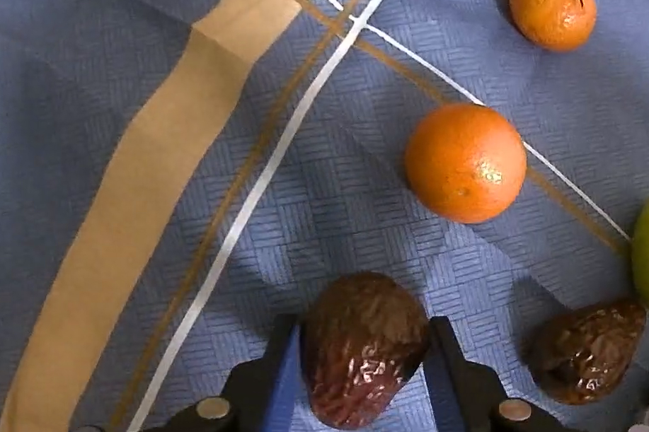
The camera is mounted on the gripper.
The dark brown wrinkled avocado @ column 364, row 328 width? 1.2in
